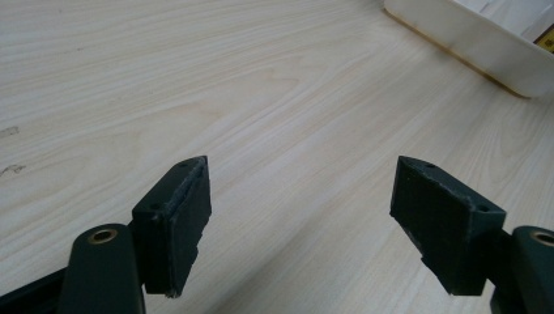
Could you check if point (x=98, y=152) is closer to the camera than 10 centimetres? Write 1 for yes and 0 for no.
0
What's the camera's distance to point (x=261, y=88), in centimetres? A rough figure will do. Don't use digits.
twenty-three centimetres
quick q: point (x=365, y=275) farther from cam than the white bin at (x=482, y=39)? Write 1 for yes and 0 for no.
0
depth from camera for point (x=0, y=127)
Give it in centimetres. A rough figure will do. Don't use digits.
sixteen centimetres
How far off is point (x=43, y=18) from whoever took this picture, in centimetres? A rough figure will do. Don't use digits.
twenty-one centimetres
